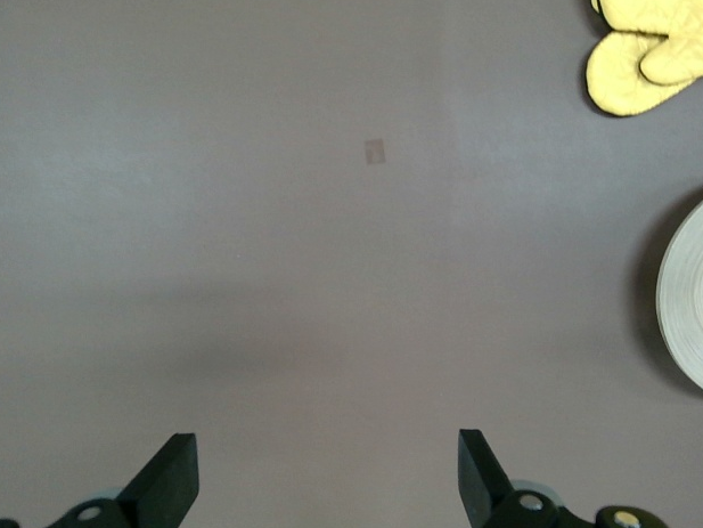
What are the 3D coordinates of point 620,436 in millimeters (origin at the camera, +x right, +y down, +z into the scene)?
(363, 232, 581)

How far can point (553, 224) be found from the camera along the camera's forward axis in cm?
55.5

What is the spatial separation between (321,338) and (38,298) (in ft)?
1.270

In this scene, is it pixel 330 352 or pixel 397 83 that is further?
pixel 330 352

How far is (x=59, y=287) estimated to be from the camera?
593mm

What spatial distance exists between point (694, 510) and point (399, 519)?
403 millimetres

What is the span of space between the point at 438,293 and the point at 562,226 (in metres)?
0.178

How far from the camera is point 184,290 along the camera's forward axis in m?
0.585

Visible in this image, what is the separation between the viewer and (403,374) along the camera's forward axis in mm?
584

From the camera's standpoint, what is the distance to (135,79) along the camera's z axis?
0.559 m

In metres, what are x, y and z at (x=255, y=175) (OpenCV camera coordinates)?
(-0.121, -0.113, 0.565)

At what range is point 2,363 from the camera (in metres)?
0.608

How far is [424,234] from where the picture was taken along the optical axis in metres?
0.563

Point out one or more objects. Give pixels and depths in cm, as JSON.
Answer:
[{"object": "mitt", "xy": [644, 57], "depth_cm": 51.1}]

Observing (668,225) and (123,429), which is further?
(123,429)

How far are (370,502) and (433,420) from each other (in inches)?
5.87

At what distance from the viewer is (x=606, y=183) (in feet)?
1.796
